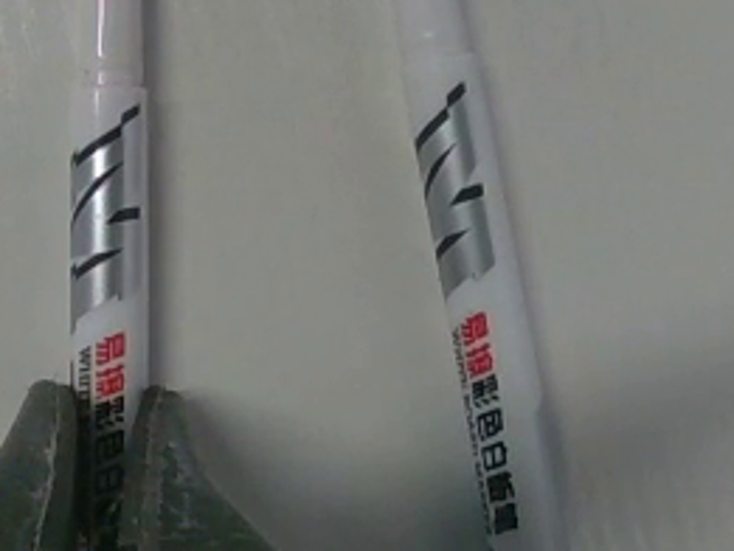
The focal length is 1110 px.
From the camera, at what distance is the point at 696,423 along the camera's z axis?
162mm

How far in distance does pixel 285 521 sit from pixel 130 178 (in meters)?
0.051

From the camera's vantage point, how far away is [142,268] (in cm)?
14.3

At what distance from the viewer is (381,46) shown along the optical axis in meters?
0.147

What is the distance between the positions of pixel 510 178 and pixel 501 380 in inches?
1.07

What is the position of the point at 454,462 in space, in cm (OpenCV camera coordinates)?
(1.1, 2.6, 15.4)

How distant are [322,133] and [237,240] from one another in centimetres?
1.8

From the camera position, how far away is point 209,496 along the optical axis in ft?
0.357

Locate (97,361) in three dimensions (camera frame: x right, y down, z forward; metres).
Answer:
(-0.035, 0.011, 0.141)

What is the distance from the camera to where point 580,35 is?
155mm

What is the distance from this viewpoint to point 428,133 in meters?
0.149

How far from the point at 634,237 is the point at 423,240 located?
3.0 cm

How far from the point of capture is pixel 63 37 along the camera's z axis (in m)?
0.140

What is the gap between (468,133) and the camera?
15.0 centimetres

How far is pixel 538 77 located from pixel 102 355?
6.9 cm

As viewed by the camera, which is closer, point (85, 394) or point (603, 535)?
point (85, 394)

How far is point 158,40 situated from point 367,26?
0.027 meters

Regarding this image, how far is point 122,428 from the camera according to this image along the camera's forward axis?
0.141 meters

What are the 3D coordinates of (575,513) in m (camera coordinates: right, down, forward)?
(0.028, 0.033, 0.160)
